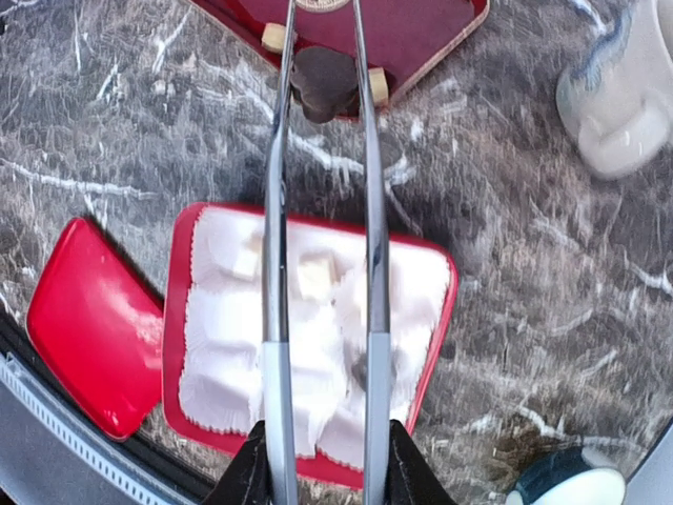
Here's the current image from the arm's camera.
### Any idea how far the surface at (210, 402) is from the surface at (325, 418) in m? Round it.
A straight line from the surface at (210, 402) to the surface at (325, 418) would be 0.10 m long.

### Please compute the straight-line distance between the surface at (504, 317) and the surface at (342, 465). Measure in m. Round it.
The vector from the surface at (504, 317) to the surface at (342, 465) has a length of 0.17 m.

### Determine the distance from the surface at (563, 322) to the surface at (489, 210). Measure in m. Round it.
Measured point to point, the surface at (563, 322) and the surface at (489, 210) are 0.11 m apart.

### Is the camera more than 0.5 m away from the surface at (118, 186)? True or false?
false

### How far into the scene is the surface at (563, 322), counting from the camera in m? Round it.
The distance from the camera to the surface at (563, 322) comes out to 0.24 m.

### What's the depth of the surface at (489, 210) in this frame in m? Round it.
The depth of the surface at (489, 210) is 0.25 m.

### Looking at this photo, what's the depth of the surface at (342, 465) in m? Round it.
Along the camera's viewing axis, the surface at (342, 465) is 0.25 m out.

